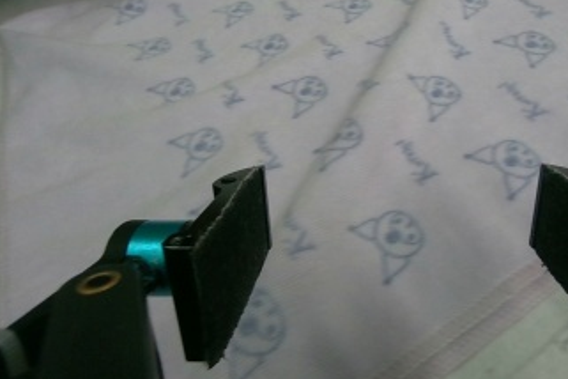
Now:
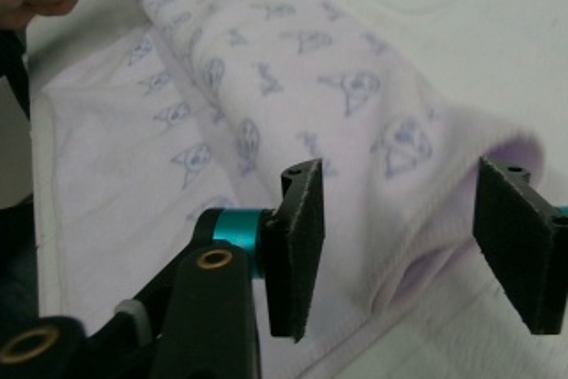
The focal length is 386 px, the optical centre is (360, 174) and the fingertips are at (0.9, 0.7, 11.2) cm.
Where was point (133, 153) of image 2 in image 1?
[117, 125]
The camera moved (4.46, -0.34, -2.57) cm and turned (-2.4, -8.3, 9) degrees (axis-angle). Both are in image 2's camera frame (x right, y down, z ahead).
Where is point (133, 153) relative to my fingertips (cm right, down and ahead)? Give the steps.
In image 1: (117, 125)
Lens distortion: small
Corrected for the turn = (117, 125) rotated by (2.4, 8.3, -9) degrees = (183, 145)
Disparity in x = 183 − 133 = 50 px
Pixels from centre = 183 − 360 = -177 px
Depth = (focal length × move right − pixels from centre × move ahead) / disparity = (386 × 4.46 − (-177) × (-2.57)) / 50 = (1721.56 − 454.89) / 50 = 1266.67 / 50 = 25.3 cm
Right of the camera = (x − centre x) × depth / focal length = (133 − 360) × 25.3 / 386 = -14.9 cm
Down from the camera = (y − centre y) × depth / focal length = (153 − 174) × 25.3 / 386 = -1.4 cm
Offset = (right, down, depth) − fingertips = (-14.9, -1.4, 25.3) − (0.9, 0.7, 11.2) = (-15.8, -2.1, 14.1) cm
Would closing now pinch that exact spot? no
